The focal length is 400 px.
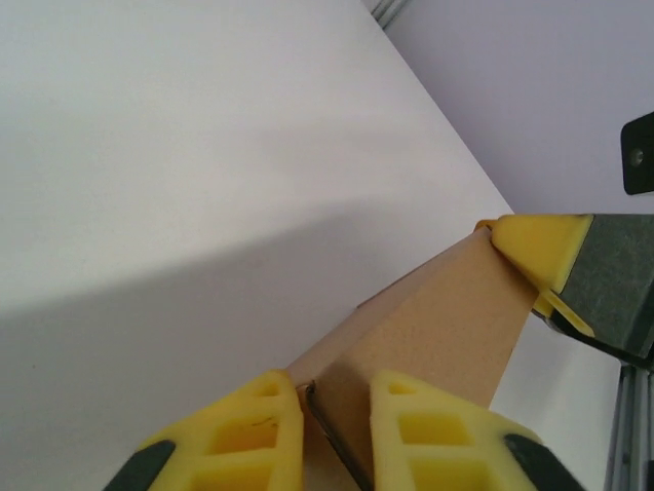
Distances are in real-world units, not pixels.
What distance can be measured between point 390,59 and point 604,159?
0.323m

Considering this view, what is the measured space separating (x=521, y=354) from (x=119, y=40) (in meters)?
0.413

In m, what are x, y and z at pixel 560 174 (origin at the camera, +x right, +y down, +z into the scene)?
(0.336, -0.103, 0.578)

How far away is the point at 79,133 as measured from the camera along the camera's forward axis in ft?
0.616

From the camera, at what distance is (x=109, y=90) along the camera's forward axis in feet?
0.695

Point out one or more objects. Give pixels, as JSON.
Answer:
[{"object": "box", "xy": [451, 317]}]

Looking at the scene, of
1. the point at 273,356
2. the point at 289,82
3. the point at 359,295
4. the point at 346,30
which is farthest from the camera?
the point at 346,30

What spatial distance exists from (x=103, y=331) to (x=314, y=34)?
39.4cm

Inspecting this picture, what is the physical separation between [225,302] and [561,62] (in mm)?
565

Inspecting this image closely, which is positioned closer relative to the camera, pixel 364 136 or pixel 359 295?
pixel 359 295

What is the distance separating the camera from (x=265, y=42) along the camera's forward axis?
0.353 metres

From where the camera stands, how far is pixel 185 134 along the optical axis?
0.768 ft

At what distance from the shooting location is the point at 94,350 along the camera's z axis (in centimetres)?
14.8

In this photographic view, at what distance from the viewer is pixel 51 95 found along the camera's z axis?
188mm

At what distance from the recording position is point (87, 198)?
175 mm

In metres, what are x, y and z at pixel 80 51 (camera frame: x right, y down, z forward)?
(-0.132, -0.103, 0.212)

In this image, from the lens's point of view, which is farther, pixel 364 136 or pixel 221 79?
pixel 364 136

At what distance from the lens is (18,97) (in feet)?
0.580
